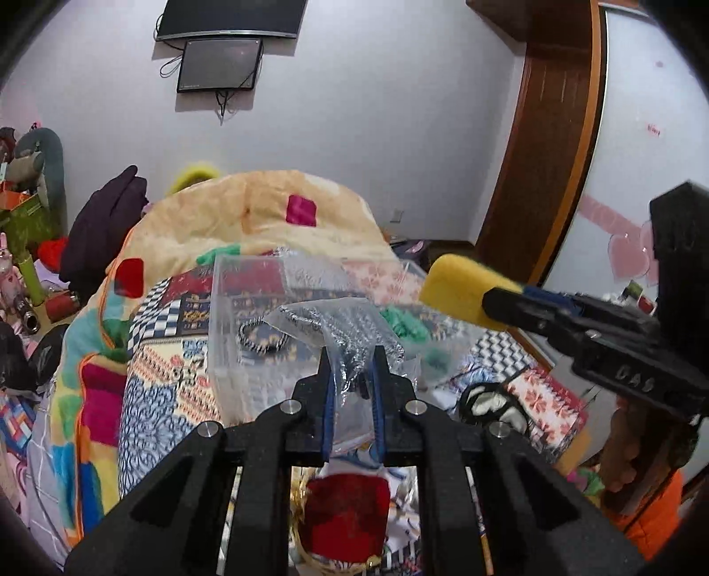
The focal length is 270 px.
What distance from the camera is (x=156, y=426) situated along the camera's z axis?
16.0cm

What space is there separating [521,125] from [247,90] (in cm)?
196.7

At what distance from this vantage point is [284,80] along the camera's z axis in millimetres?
1070

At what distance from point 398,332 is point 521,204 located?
202.0 cm

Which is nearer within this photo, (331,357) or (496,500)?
(496,500)

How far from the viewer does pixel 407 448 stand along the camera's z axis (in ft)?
0.21

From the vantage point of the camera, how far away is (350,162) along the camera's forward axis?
1500 mm

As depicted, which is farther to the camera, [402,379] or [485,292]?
[485,292]

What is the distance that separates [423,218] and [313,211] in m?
1.45

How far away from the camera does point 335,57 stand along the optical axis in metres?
1.07

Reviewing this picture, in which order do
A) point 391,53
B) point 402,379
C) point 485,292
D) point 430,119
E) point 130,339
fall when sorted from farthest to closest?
point 430,119 > point 391,53 > point 130,339 > point 485,292 > point 402,379

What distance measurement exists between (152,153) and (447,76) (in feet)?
6.03

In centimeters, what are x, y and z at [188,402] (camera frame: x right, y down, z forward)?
(-14.8, 10.3, 19.2)

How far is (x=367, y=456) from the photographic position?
0.639ft

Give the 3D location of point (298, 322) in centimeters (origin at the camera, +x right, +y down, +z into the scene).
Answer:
(-2.9, 1.8, 13.5)

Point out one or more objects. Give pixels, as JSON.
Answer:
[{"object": "clear plastic bag", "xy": [346, 336]}]

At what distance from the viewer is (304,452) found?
0.07m

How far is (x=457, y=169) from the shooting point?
182.7cm
